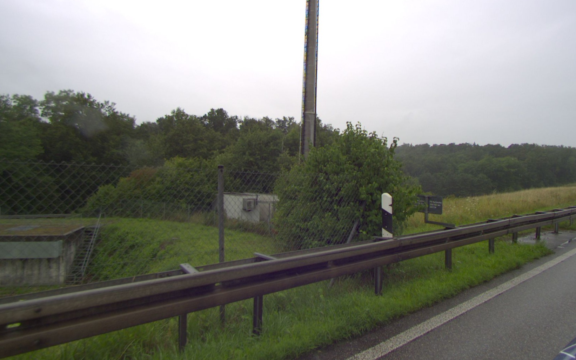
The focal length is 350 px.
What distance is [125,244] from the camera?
85.3 ft

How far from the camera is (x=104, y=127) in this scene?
6218 cm

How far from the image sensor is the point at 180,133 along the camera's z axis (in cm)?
6711

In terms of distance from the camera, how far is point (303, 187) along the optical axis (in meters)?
6.57

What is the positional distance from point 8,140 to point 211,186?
3732 cm

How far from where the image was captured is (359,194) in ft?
18.1

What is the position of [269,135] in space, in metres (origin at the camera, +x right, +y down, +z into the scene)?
(-2.35, -5.49, 44.38)

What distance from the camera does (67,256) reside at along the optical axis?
23472 mm

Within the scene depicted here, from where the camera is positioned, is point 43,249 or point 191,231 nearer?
point 43,249

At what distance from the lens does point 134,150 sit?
5811 centimetres

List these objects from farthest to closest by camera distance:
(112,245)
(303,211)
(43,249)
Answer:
(112,245) > (43,249) > (303,211)

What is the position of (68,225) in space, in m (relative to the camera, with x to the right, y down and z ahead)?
(-16.69, 3.33, 26.74)

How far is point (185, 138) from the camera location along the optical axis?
220ft

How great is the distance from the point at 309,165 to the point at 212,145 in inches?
2612

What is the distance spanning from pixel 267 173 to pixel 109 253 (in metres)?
20.1

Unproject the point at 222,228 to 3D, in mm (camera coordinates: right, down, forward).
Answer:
(-5452, 3915, 29183)

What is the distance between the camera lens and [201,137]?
70260mm

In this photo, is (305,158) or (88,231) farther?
(88,231)

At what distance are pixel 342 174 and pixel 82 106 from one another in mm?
64981

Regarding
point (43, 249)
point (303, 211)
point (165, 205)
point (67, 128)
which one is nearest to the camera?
point (303, 211)

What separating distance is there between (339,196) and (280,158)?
36.2 m

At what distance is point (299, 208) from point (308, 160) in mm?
1499

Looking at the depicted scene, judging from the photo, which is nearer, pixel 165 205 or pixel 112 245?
pixel 112 245
